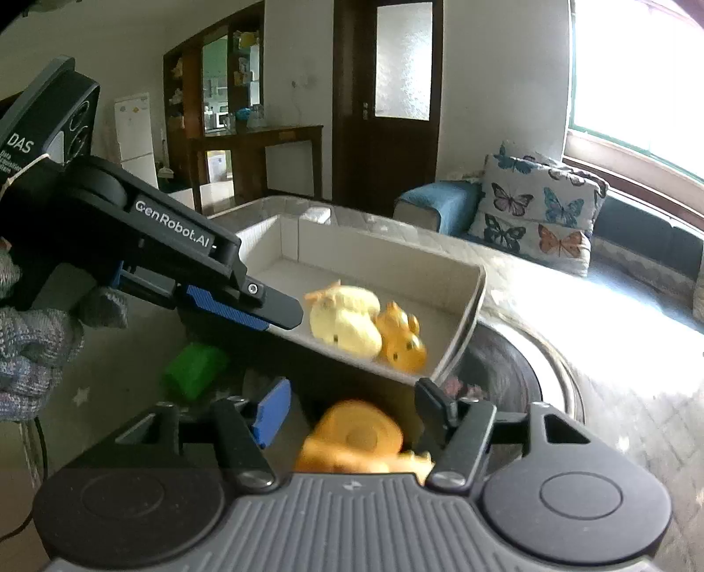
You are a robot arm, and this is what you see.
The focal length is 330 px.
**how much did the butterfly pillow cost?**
can't tell what the butterfly pillow cost from a photo.

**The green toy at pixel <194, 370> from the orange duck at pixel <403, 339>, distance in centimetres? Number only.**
16.6

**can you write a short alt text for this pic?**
a gripper held over a table with an open box of yellow toys, in a living room with a blue sofa.

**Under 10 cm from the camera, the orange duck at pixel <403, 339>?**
Nope.

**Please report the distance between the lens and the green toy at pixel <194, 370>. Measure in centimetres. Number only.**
23.3

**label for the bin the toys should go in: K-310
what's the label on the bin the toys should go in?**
K-310

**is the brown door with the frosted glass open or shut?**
it's shut

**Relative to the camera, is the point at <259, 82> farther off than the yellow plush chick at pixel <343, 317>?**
Yep.

